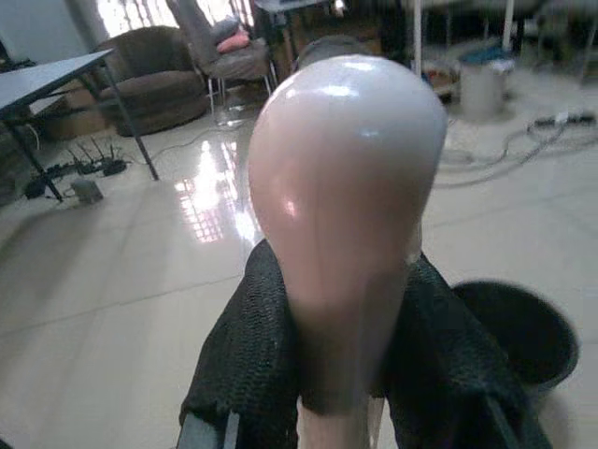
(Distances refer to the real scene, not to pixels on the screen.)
(1) How much is the distance from the spot at pixel <408, 233> to the spot at pixel <580, 412>?
Solution: 89.0 cm
(2) Looking at this photo, is the spot at pixel <580, 412> or the spot at pixel <305, 334> farther from where the picture was taken?
Solution: the spot at pixel <580, 412>
(3) What is the distance between the camera and the spot at pixel <408, 233>?
Solution: 5.6 cm
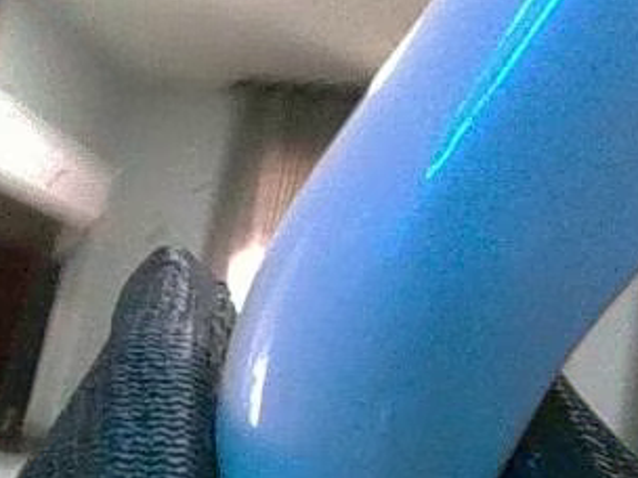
(4) How much is the distance from the light blue handle near <441, 254> to the spot at pixel <550, 397>?
Solution: 1.7 cm
(5) What is the distance between the camera and the light blue handle near <441, 254>?
Solution: 6.2 cm
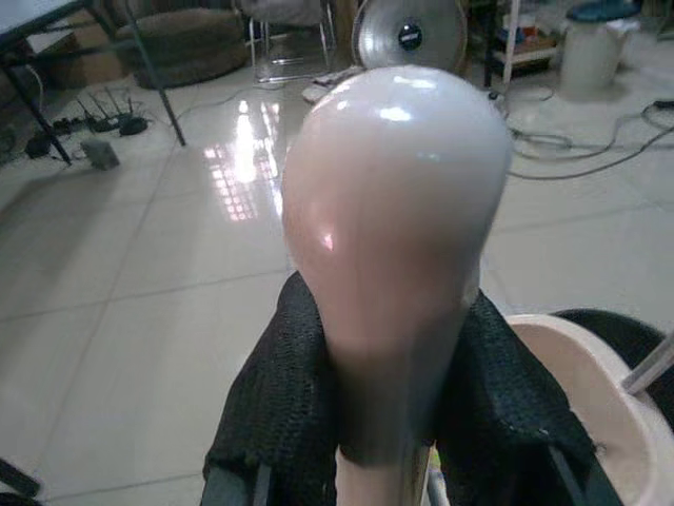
(6) How much is the distance from the spot at pixel <95, 416> to the spot at pixel <631, 136>?
Solution: 162.1 cm
(7) What is the distance between the camera and the spot at pixel <2, 368>?
Solution: 100.9 cm
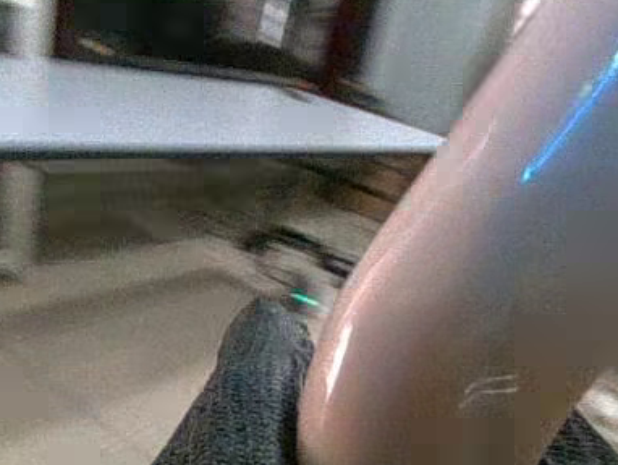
(8) How much is the distance from the spot at pixel <311, 370> to the spot at pixel <402, 219>?
Solution: 1.7 cm
(9) What is the distance between the camera and the spot at pixel <313, 438>?
Solution: 6.0 cm
